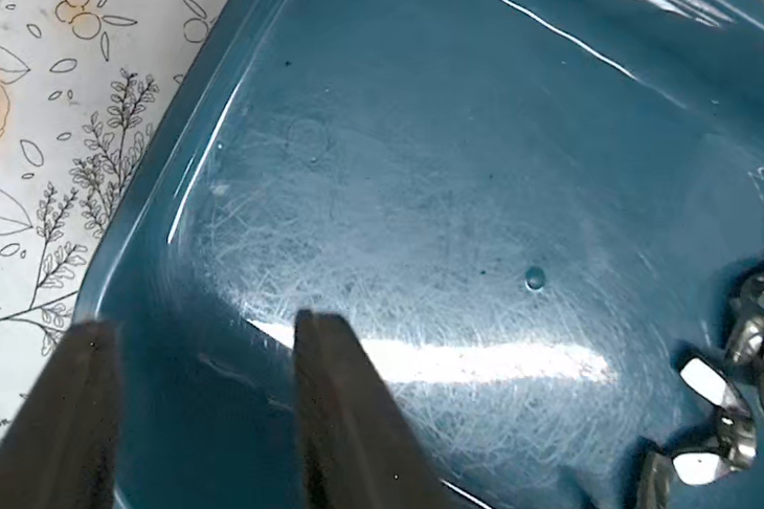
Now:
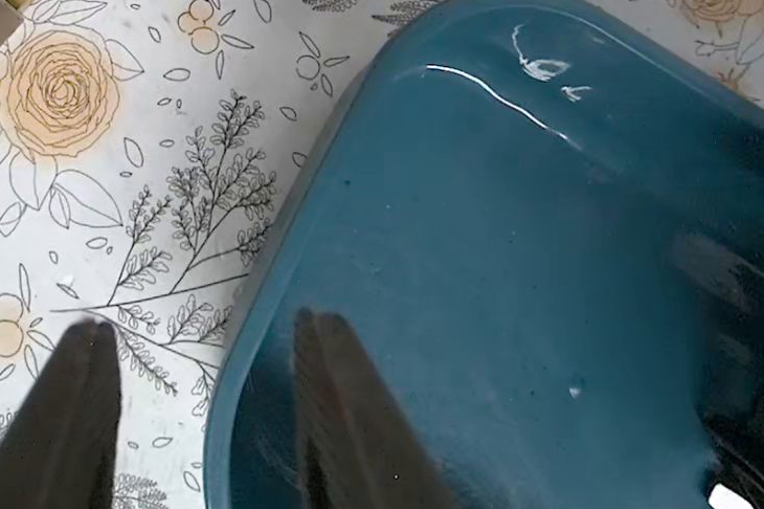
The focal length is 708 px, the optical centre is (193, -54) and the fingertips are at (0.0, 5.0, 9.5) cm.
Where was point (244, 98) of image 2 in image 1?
[135, 75]
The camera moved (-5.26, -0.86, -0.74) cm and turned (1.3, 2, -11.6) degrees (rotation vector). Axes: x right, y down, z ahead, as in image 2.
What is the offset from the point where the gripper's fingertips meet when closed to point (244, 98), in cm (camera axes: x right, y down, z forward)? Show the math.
Same point in image 1: (135, 75)
Lens distortion: small
Without the rotation = (135, 75) rotated by (-1.3, -2, 11.6) degrees = (83, 75)
Parallax in x = 83 - 244 = -161 px
Pixels from centre = 83 - 193 = -110 px
Depth = (focal length * move right - pixels from centre * move ahead) / parallax = (708 * (-5.26) - (-110) * (-0.74)) / (-161) = (-3724.08 - 81.4) / (-161) = -3805.48 / (-161) = 23.6 cm
Right of the camera ≈ 1.7 cm
Down from the camera ≈ 4.8 cm
From the fingertips = (right, down, depth) - fingertips = (1.7, 4.8, 23.6) - (0.0, 5.0, 9.5) = (1.7, -0.2, 14.1) cm
Is that point where the fingertips would close? no
